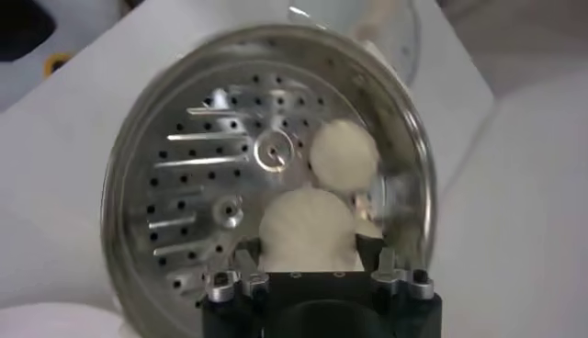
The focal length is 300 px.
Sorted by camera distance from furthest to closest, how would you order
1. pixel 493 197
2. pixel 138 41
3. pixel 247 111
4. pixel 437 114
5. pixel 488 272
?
pixel 437 114, pixel 493 197, pixel 488 272, pixel 138 41, pixel 247 111

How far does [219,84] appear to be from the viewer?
11.20 inches

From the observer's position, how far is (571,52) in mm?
671

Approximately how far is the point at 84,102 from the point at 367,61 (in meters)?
0.331

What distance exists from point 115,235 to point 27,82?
0.821 meters

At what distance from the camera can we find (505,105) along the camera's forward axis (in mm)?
696

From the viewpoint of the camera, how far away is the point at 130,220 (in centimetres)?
24.7

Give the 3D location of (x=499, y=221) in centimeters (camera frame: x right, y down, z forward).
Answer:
(34.8, 8.1, 51.4)

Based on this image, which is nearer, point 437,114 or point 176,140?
point 176,140

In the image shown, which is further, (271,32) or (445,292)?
(445,292)

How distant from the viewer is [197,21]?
42.0cm

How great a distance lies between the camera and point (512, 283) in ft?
1.433

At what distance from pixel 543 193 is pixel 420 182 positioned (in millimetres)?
328

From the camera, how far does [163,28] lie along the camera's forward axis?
1.313ft

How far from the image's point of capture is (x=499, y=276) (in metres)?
0.455

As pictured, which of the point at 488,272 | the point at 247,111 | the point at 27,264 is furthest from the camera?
the point at 488,272

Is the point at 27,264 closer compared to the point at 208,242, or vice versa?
the point at 208,242

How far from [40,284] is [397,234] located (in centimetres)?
40.4

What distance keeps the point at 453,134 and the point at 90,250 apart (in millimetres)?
668

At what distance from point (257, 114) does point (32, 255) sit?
0.979 feet

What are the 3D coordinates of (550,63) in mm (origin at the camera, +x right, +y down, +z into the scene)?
(586, -255, 689)

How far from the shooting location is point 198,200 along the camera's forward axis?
27.4cm

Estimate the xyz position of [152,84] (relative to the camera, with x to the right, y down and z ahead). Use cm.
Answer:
(-9.3, -5.8, 19.6)
